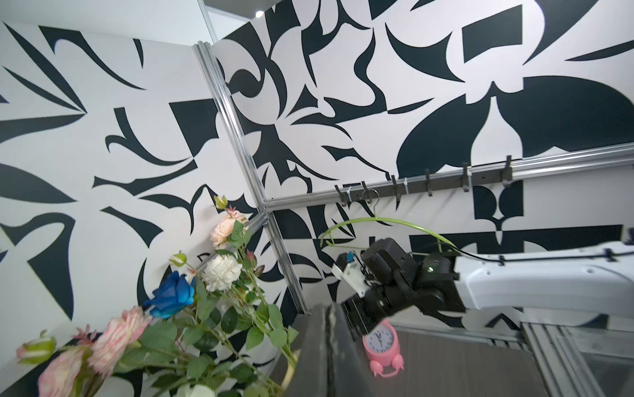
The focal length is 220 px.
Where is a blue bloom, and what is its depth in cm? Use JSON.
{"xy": [175, 292], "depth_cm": 32.1}
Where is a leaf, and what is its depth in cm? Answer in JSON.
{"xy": [254, 336], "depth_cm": 44.9}
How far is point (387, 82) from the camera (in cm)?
51.8
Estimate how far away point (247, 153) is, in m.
0.749
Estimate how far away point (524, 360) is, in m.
0.549
